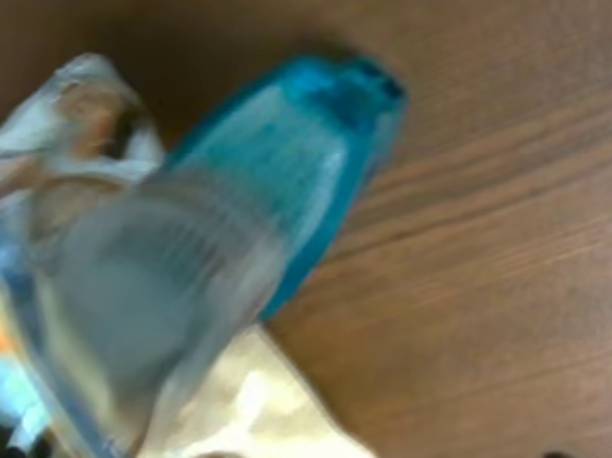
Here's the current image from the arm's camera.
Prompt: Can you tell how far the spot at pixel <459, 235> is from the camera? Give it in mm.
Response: 252

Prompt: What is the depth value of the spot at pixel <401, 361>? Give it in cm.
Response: 27.1

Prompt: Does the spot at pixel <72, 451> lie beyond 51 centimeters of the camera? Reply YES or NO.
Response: NO

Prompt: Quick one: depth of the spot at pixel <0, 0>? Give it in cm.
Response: 27.1

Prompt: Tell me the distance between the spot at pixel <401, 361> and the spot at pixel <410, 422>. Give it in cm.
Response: 2.9

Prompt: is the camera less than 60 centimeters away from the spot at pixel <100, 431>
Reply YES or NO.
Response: YES

